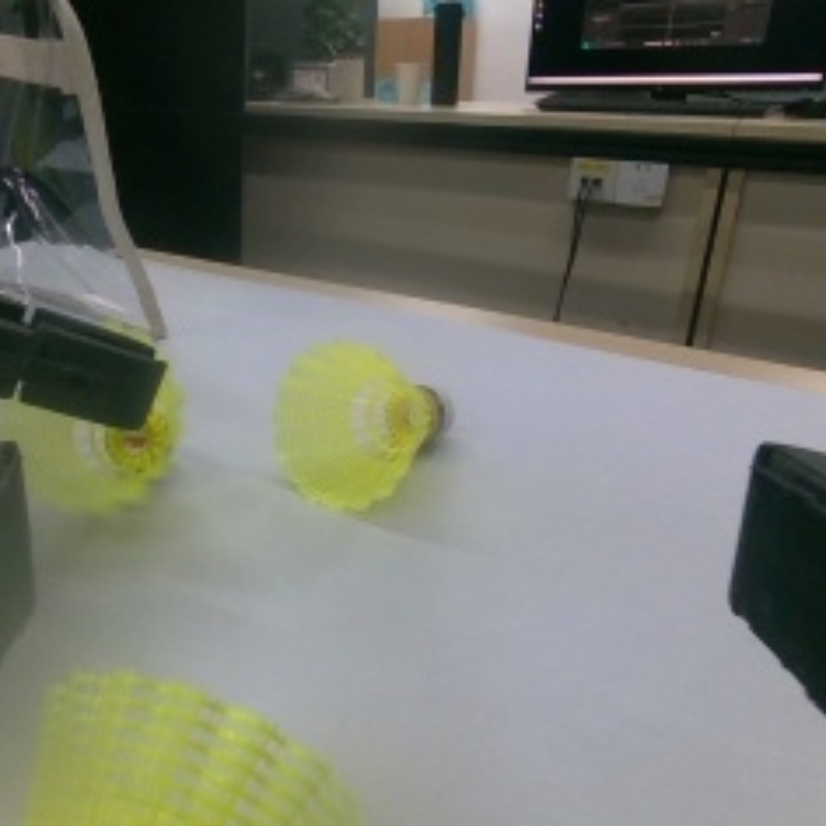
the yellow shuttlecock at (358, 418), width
6.1 cm
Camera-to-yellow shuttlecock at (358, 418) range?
32.2 cm
